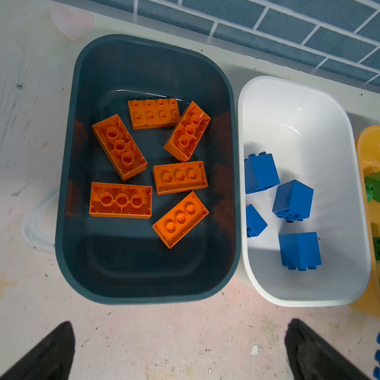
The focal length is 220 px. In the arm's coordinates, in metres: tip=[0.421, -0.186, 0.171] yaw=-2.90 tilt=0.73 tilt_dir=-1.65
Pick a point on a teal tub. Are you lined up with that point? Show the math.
Teal tub: pixel (139, 261)
Spot straight below the gripper: (146, 291)
Offset right in the image ≈ -0.001 m
Offset up in the image ≈ 0.023 m
Image right, in the arm's axes = (cos(yaw), sin(yaw)) = (cos(-2.90), sin(-2.90)) = (-0.971, -0.239)
Image up, in the arm's axes = (-sin(yaw), cos(yaw)) = (0.239, -0.971)
Move = offset right × image right + offset up × image up = -0.001 × (-0.971, -0.239) + 0.023 × (0.239, -0.971) = (0.006, -0.022) m
New position = tip + move = (0.421, -0.186) + (0.006, -0.022) = (0.427, -0.208) m
Length of the move = √(0.006² + (-0.022)²) = 0.023 m
Lined up (within 0.02 m)? 0.023 ≥ 0.02, so no
